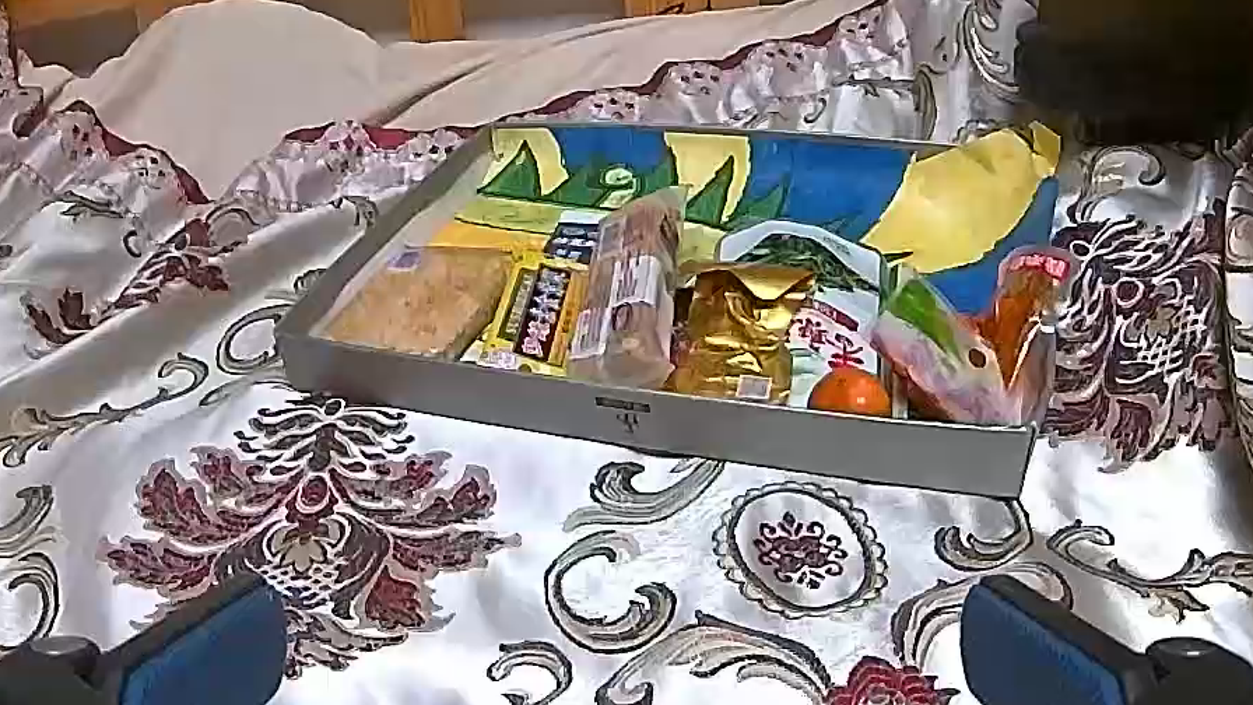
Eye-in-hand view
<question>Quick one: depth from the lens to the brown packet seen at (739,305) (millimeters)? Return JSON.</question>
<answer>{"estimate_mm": 473}</answer>
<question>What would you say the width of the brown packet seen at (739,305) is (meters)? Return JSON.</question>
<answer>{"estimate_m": 0.047}</answer>
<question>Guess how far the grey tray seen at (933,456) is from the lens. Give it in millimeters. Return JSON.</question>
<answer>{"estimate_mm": 397}</answer>
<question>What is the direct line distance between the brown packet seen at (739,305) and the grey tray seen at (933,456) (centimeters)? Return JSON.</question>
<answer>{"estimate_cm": 11.9}</answer>
